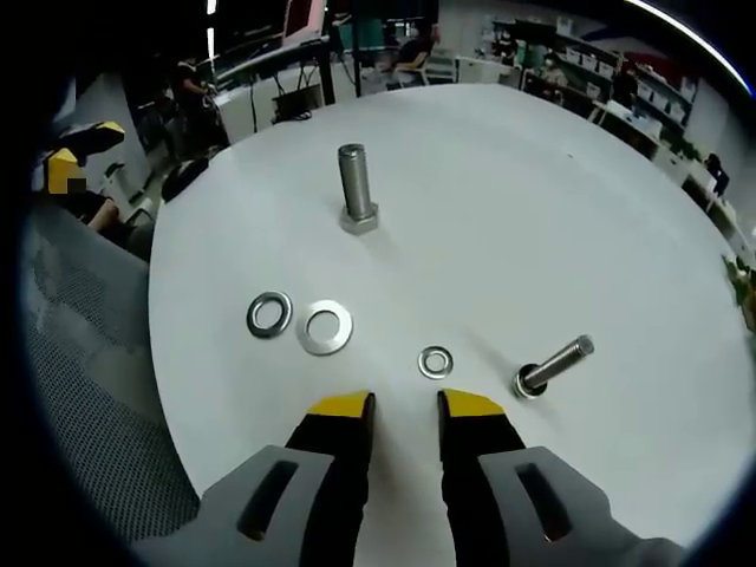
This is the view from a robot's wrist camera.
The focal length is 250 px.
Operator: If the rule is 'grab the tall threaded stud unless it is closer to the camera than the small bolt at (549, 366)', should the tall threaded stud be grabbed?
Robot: Yes
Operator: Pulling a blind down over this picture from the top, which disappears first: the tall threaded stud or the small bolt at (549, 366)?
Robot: The tall threaded stud
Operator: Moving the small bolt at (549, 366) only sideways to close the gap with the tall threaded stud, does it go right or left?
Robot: Left
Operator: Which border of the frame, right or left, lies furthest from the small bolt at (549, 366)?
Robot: Left
